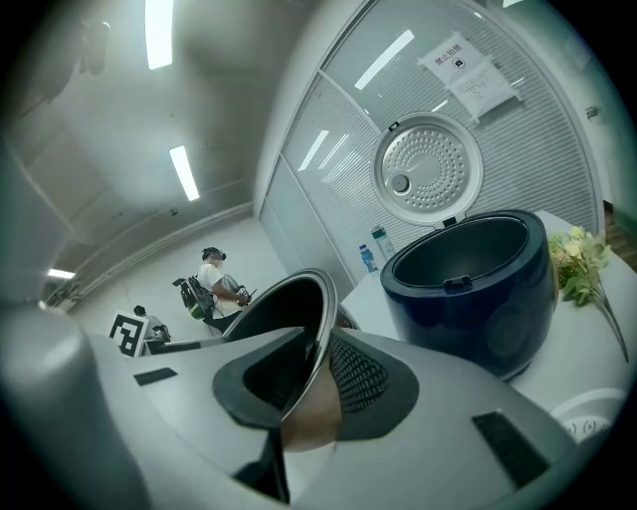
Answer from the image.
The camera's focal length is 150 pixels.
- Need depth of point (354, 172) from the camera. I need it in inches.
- approx. 45.4in
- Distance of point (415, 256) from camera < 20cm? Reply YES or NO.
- NO
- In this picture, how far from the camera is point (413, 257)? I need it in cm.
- approx. 29.6cm
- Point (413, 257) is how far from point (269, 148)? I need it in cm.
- approx. 241.2cm
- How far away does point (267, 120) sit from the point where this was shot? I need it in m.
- approx. 1.611m
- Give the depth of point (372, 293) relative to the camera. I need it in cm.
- approx. 67.3cm
